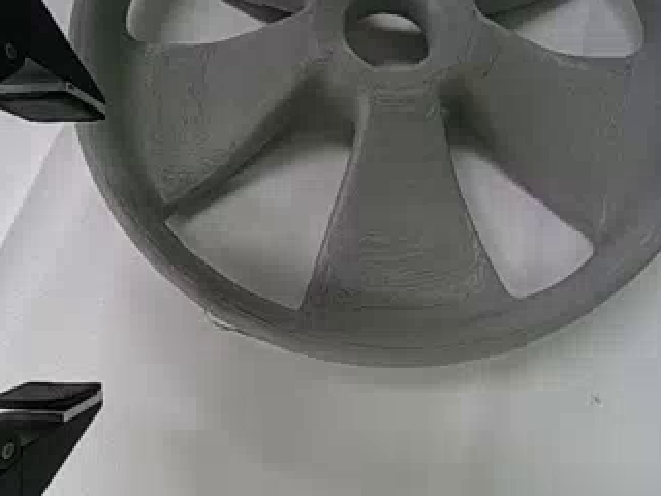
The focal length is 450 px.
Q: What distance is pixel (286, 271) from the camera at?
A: Pixel (286, 271) sits about 8.6 inches away.
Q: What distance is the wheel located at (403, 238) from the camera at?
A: The wheel located at (403, 238) sits about 8.0 inches away.
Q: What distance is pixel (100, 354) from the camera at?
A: Pixel (100, 354) sits about 8.2 inches away.
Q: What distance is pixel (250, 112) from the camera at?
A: Pixel (250, 112) sits about 8.4 inches away.
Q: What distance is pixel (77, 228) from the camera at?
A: Pixel (77, 228) sits about 8.8 inches away.
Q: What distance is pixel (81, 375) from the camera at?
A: Pixel (81, 375) sits about 8.1 inches away.
